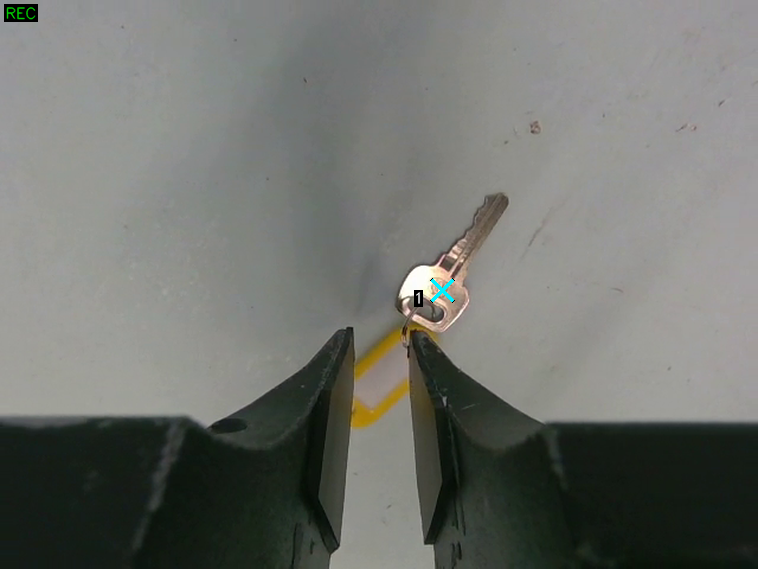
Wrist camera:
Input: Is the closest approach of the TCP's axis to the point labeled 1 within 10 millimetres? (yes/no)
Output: no
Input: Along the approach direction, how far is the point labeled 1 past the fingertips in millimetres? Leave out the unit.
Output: 22
